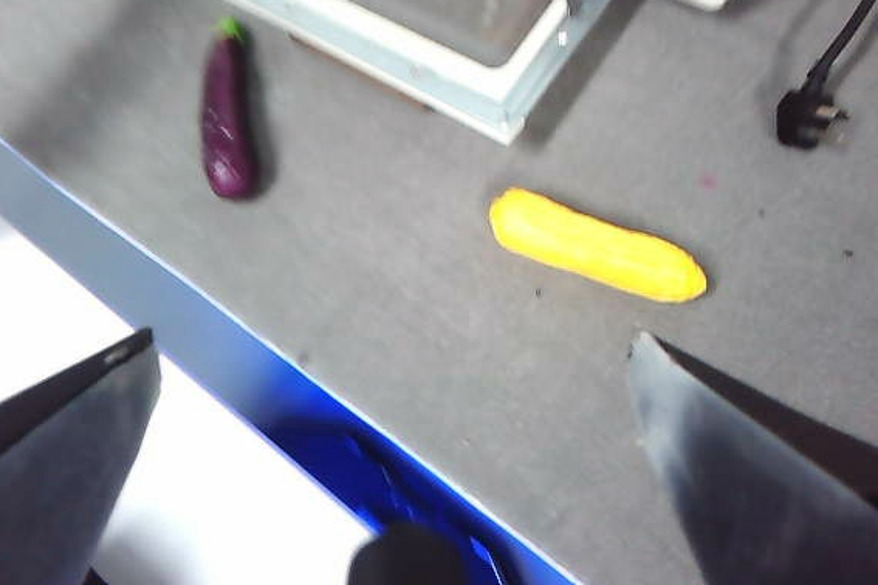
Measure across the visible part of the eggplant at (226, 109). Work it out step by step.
Physical size ≈ 3.3 cm
Edge pixels: (202, 112), (246, 107)
Size in the image = √((246 − 202)² + (112 − 107)²) = 44 px
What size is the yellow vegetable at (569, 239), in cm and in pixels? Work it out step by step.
Physical size ≈ 13.4 cm
Edge pixels: (489, 210), (705, 288)
Size in the image = √((705 − 489)² + (288 − 210)²) = 230 px
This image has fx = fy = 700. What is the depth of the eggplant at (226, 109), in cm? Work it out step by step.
Depth = focal length × physical size / size in the image = 700 × 3.3 / 44 = 52.5 cm
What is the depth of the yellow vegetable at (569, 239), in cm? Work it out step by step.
Depth = focal length × physical size / size in the image = 700 × 13.4 / 230 = 40.8 cm
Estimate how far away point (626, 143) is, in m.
0.478
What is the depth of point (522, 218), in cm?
43.4
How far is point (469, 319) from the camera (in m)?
0.452
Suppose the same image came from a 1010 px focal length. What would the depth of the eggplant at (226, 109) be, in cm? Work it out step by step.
Depth = focal length × physical size / size in the image = 1010 × 3.3 / 44 = 75.8 cm
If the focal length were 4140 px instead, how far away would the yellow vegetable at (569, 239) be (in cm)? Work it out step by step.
Depth = focal length × physical size / size in the image = 4140 × 13.4 / 230 = 241.2 cm
